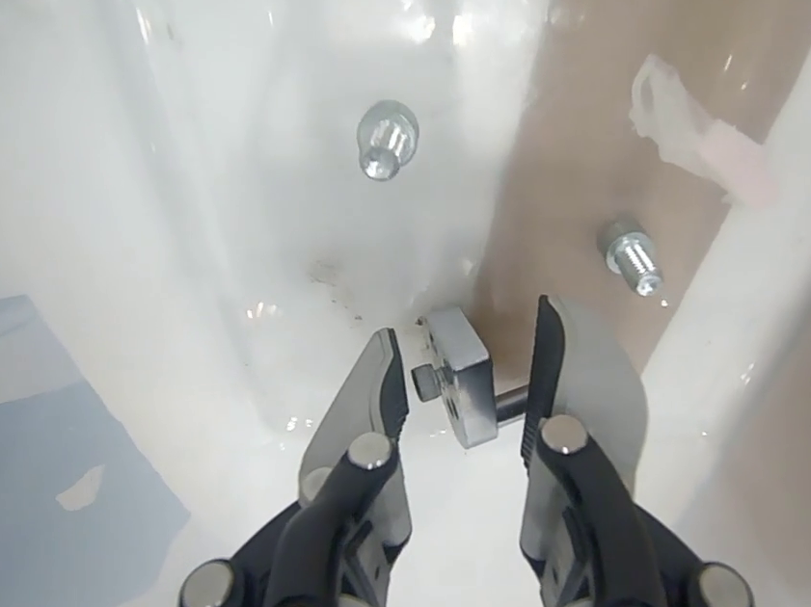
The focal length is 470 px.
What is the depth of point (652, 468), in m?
0.192
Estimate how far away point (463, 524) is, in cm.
21.4
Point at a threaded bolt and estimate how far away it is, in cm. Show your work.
Position in the image: (629, 251)
Edge pixels: (613, 221), (650, 294)
Span in pixels = sqrt((650 - 613)^2 + (294 - 221)^2) = 82 px
Physical span ≈ 2.3 cm
Depth = focal length * physical span / span in pixels = 470 * 2.3 / 82 = 13.2 cm
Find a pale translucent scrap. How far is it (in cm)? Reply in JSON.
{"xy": [696, 135], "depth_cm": 10.5}
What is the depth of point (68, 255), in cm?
10.8
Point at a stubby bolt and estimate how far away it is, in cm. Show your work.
Position in the image: (387, 139)
Edge pixels: (387, 100), (387, 180)
Span in pixels = 180 - 100 = 80 px
Physical span ≈ 1.6 cm
Depth = focal length * physical span / span in pixels = 470 * 1.6 / 80 = 9.4 cm
